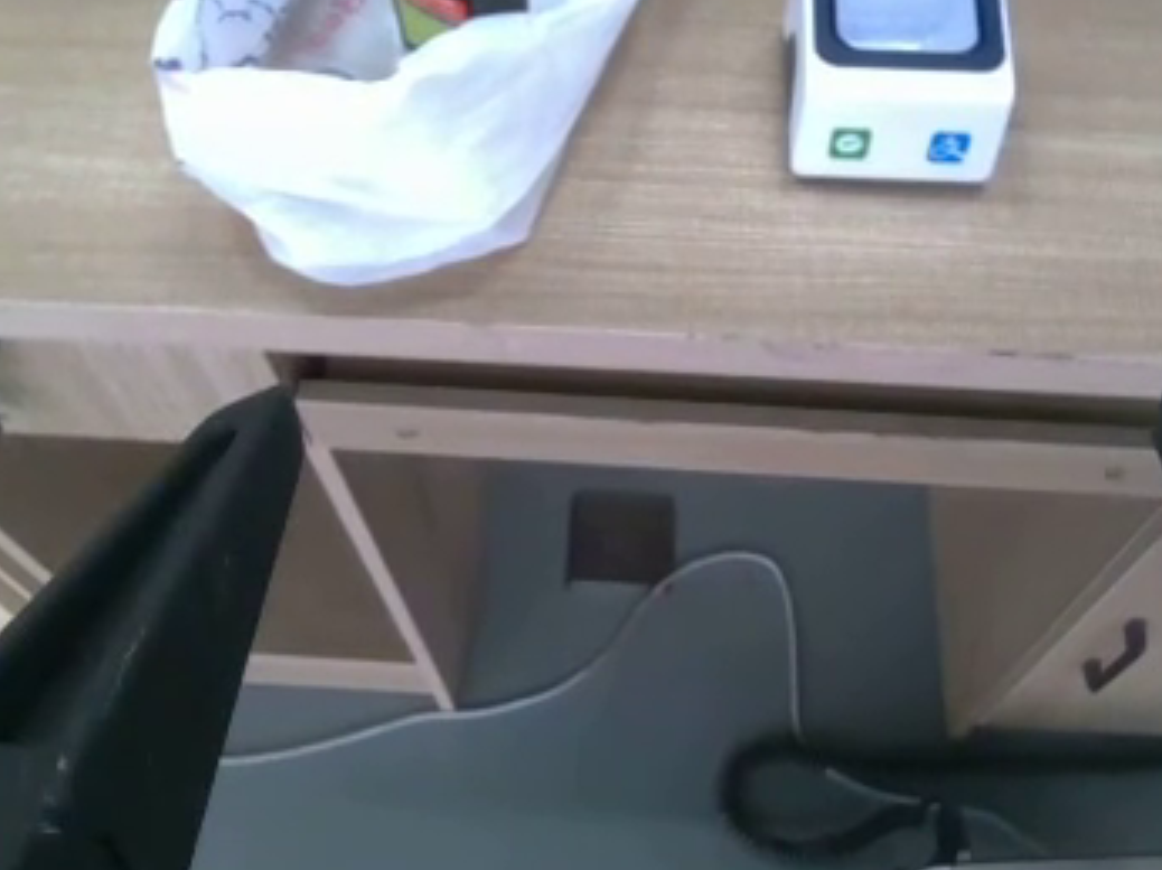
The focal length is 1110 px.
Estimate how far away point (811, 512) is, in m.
1.238
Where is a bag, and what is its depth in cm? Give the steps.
Position in the image: (377, 146)
Edge pixels: (156, 62), (602, 62)
Apparent size = 602 − 156 = 446 px
Real size ≈ 19.1 cm
Distance from the camera = focal length × real size ÷ apparent size = 1110 × 19.1 ÷ 446 = 47.5 cm
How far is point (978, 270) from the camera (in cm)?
50.1
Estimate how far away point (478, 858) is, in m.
1.059
